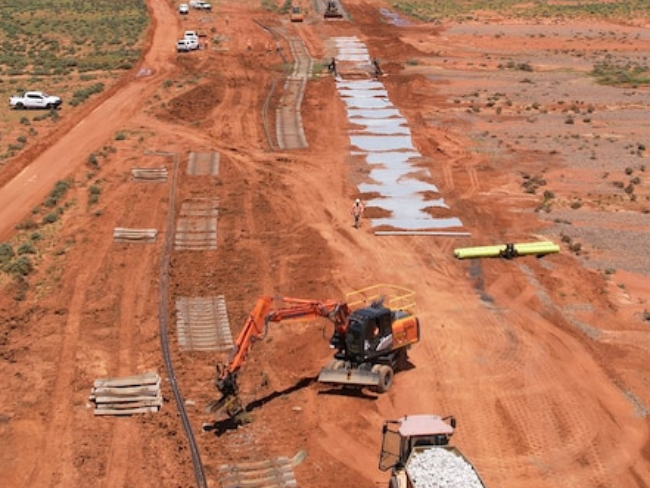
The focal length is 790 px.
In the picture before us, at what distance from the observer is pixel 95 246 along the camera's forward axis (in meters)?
34.7

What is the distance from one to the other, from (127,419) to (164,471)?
2751mm

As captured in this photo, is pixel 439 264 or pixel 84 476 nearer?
pixel 84 476

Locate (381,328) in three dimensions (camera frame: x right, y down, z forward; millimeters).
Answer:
(1712, 2550, 23832)

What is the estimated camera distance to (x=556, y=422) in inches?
894

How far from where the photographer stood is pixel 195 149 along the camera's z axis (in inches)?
1909

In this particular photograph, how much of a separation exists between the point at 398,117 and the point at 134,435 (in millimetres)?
39281

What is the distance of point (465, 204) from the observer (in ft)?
133

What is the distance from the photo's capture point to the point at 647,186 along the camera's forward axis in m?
42.8

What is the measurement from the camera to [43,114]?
5664cm

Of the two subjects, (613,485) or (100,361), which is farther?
(100,361)

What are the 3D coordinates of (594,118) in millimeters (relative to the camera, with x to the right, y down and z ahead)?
(19709, -9142, 56958)

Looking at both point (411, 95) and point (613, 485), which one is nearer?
point (613, 485)

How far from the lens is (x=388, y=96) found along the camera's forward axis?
63.3 m

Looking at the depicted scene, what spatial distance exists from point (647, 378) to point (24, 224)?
2762 cm

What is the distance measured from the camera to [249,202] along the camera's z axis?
40.2 meters

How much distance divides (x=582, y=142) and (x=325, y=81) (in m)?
24.6

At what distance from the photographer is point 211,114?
56.7 metres

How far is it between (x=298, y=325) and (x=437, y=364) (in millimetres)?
5659

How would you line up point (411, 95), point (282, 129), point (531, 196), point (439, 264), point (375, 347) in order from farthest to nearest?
point (411, 95) > point (282, 129) > point (531, 196) > point (439, 264) > point (375, 347)

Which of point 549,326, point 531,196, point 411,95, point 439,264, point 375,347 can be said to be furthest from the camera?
point 411,95

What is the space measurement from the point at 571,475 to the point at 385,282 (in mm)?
12639

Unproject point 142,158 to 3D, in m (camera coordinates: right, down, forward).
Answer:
(-10.53, -4.93, 46.60)
